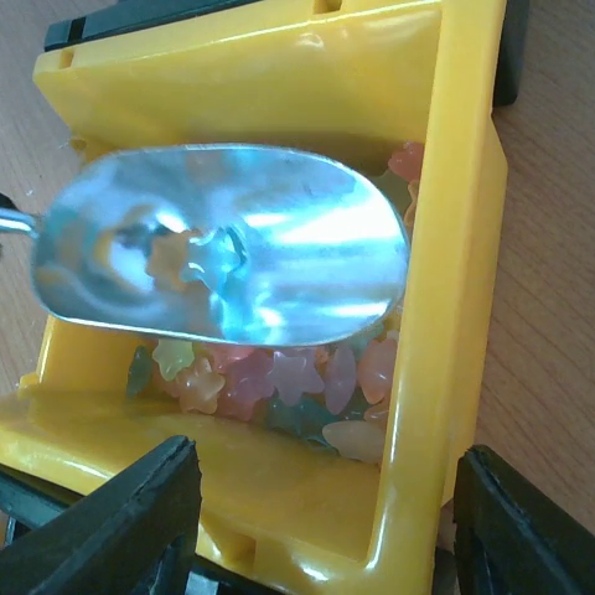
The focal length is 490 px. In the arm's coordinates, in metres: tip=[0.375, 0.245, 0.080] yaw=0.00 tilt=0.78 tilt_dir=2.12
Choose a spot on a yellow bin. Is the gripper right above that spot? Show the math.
Yellow bin: at (347, 79)
Going straight down, the gripper lands at: (432, 440)
Offset right in the image ~ -0.001 m
Offset up in the image ~ 0.090 m
Image right, in the arm's axes = (cos(yaw), sin(yaw)) = (cos(0.00), sin(0.00)) = (1.000, 0.000)
Image up, in the arm's axes = (-sin(yaw), cos(yaw)) = (0.000, 1.000)
Move = offset right * image right + offset up * image up = -0.001 * (1.000, 0.000) + 0.090 * (0.000, 1.000) = (-0.001, 0.090) m
New position = tip + move = (0.375, 0.245) + (-0.001, 0.090) = (0.374, 0.335) m
Distance to move = sqrt((-0.001)**2 + 0.090**2) = 0.090 m
Lined up (within 0.02 m)? 0.090 >= 0.02, so no
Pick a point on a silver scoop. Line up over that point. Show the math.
Silver scoop: at (248, 244)
Going straight down, the gripper lands at: (432, 440)
Offset right in the image ~ -0.041 m
Offset up in the image ~ 0.058 m
Image right, in the arm's axes = (cos(yaw), sin(yaw)) = (cos(0.00), sin(0.00)) = (1.000, 0.000)
Image up, in the arm's axes = (-sin(yaw), cos(yaw)) = (0.000, 1.000)
Move = offset right * image right + offset up * image up = -0.041 * (1.000, 0.000) + 0.058 * (0.000, 1.000) = (-0.041, 0.058) m
New position = tip + move = (0.375, 0.245) + (-0.041, 0.058) = (0.334, 0.303) m
Distance to move = sqrt((-0.041)**2 + 0.058**2) = 0.071 m
Lined up before the move (within 0.02 m)? 0.071 >= 0.02, so no
